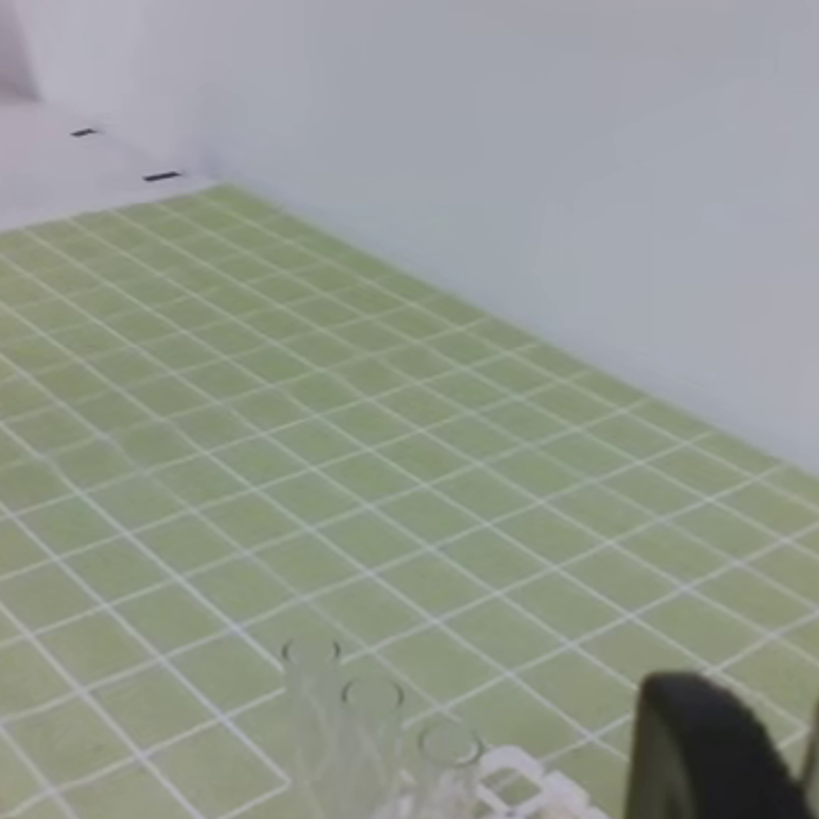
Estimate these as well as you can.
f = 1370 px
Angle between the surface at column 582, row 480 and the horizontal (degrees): 0
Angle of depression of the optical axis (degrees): 26
